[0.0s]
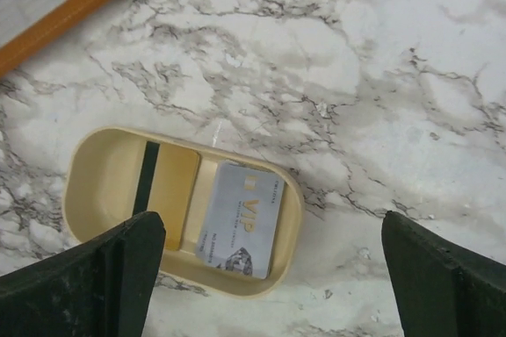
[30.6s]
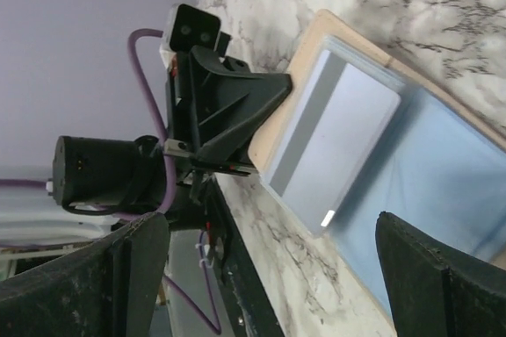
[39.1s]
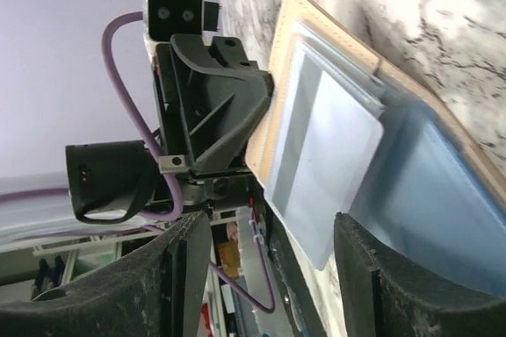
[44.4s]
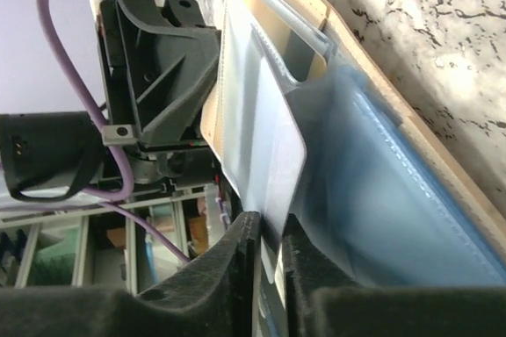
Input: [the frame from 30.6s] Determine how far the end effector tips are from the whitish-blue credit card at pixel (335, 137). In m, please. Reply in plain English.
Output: About 0.063 m straight-line.
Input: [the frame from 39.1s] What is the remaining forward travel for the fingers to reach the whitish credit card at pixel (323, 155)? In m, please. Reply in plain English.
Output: Around 0.022 m to go.
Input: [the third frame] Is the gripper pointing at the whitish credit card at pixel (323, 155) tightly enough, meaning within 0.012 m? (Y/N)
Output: N
